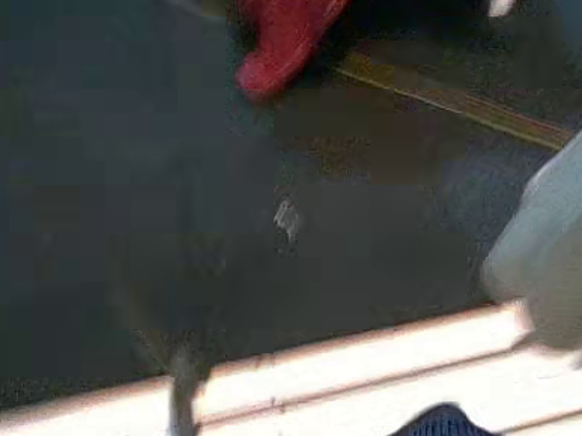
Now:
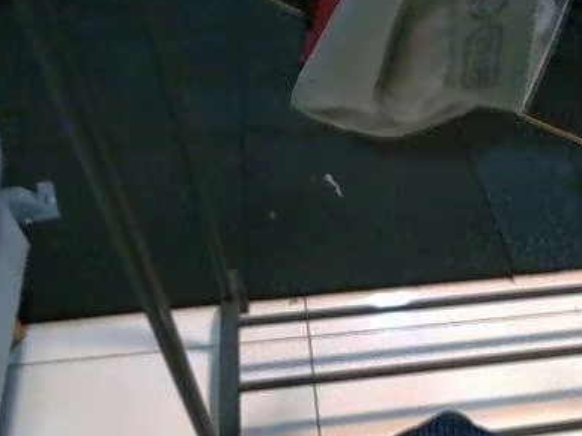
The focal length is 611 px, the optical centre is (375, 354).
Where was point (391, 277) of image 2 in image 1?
[365, 321]
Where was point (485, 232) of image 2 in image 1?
[462, 253]
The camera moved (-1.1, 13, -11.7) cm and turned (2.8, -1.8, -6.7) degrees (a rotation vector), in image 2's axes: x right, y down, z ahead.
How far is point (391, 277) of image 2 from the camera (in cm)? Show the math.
Same point in image 1: (365, 321)
Lens distortion: small
Without the rotation = (365, 321) rotated by (-2.8, 1.8, 6.7) degrees = (386, 351)
Shift in y = 351 - 277 = 74 px
Pixels from centre = 351 - 354 = -3 px
Depth = (focal length · move down - pixels from centre · move ahead) / shift = (611 · 13 - (-3) · (-11.7)) / 74 = (7943 - 35.1) / 74 = 7907.9 / 74 = 106.9 cm
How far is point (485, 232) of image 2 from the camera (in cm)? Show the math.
Same point in image 1: (462, 253)
Lens distortion: small
Without the rotation = (462, 253) rotated by (-2.8, 1.8, 6.7) degrees = (490, 295)
Shift in y = 295 - 232 = 63 px
Pixels from centre = 295 - 354 = -59 px
Depth = (focal length · move down - pixels from centre · move ahead) / shift = (611 · 13 - (-59) · (-11.7)) / 63 = (7943 - 690.3) / 63 = 7252.7 / 63 = 115.1 cm
